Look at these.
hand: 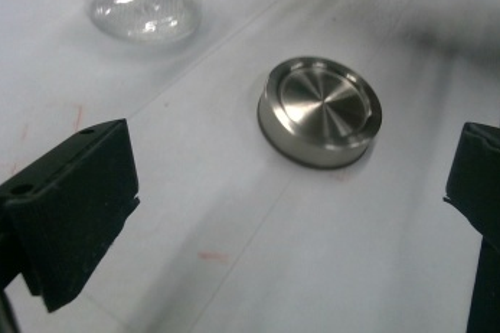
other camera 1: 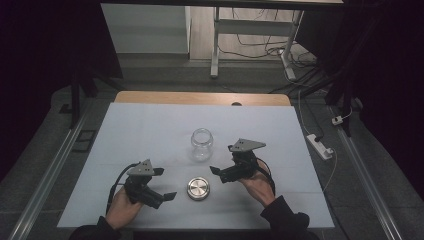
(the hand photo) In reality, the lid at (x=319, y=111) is 6.8 cm wide.
